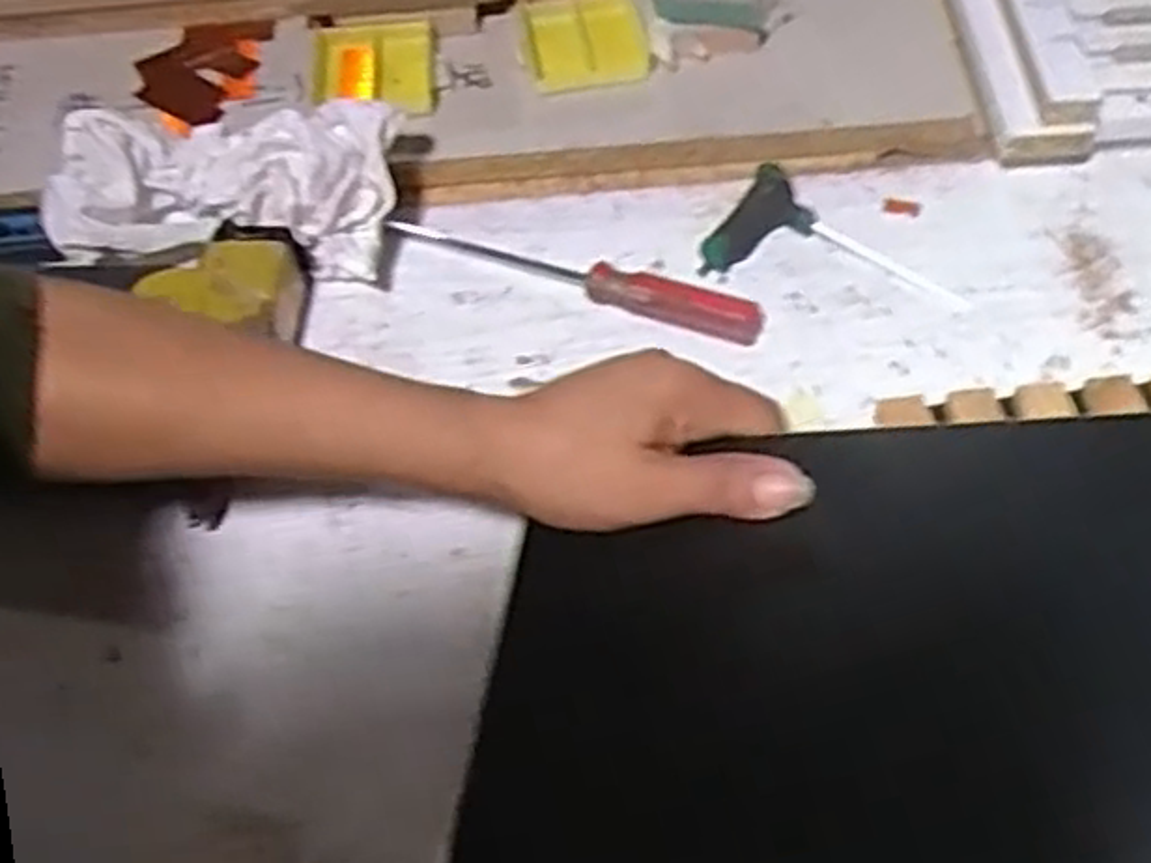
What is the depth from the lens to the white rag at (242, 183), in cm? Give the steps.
Opposite edges: (46, 181), (397, 201)
Physical span parallel to the image plane: about 17.5 cm
Span in pixels = sqrt((397 - 46)^2 + (201 - 181)^2) = 352 px
Focal length: about 1220 px
Depth = focal length * physical span / span in pixels = 1220 * 17.5 / 352 = 60.7 cm
